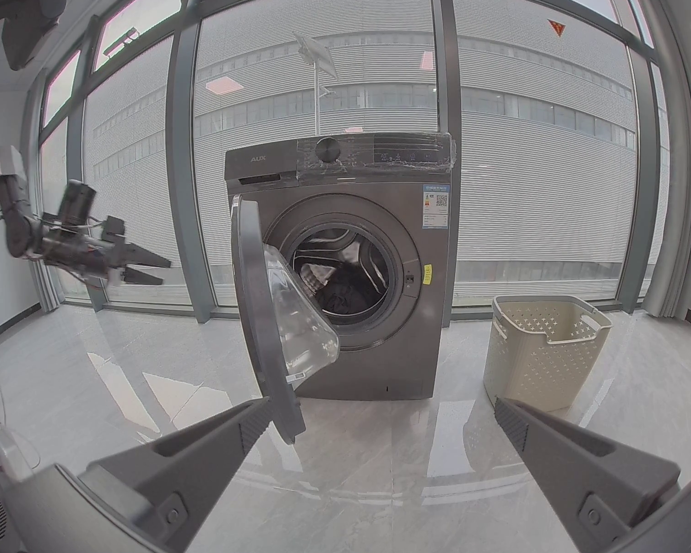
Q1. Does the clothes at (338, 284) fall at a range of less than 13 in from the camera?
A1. No

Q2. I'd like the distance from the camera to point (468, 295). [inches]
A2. 48.7 in

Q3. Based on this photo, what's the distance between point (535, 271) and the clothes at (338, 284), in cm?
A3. 118.6 cm

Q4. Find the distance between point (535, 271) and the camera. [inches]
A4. 44.1 in

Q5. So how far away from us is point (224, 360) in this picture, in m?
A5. 1.057 m

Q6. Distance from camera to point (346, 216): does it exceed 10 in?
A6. Yes

